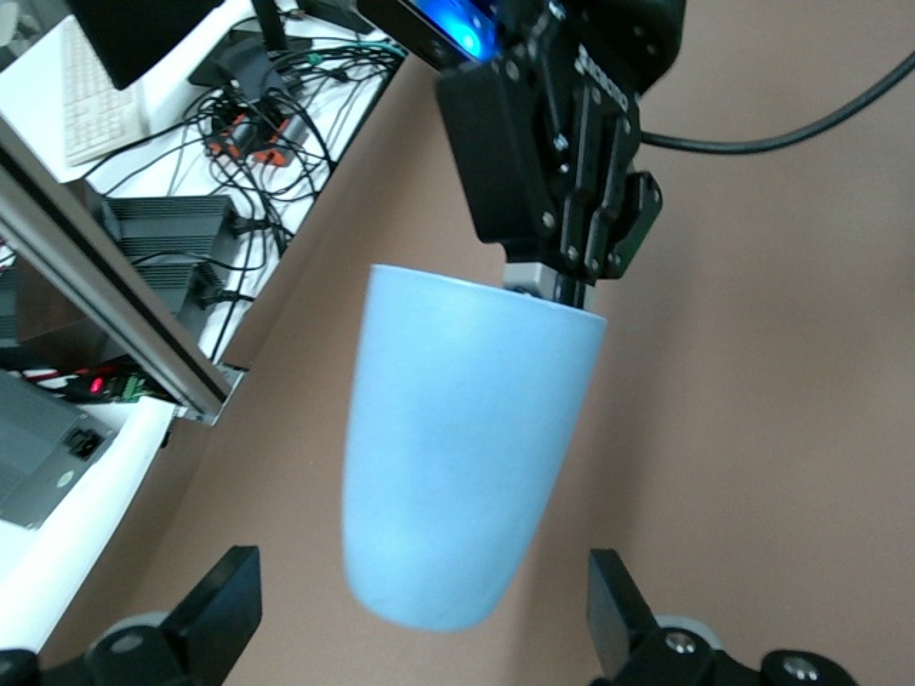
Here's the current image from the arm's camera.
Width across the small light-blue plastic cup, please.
0.085 m
